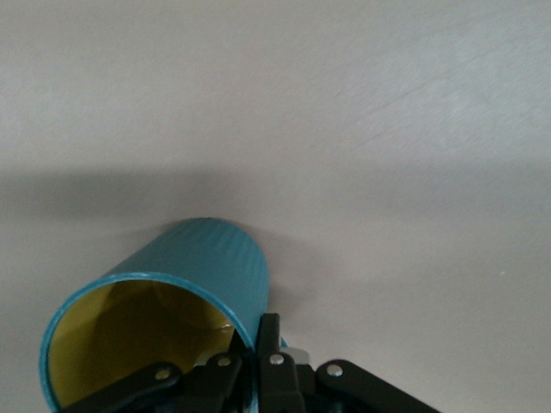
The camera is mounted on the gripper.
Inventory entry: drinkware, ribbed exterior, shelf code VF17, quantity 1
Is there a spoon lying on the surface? No, there is no spoon in view.
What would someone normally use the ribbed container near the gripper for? Holding a drink
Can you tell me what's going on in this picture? A blue cup with a yellow inside is at the lower left, with its open end facing toward the camera. Black gripper fingers with metal screws reach in from the bottom edge beside it. The rest of the view is a plain, pale greyish surface with soft shadows.
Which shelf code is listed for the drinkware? VF17
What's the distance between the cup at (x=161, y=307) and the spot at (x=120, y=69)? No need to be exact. 5 in
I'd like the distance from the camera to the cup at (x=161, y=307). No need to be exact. 8 in
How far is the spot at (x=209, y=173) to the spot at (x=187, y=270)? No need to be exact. 3 in
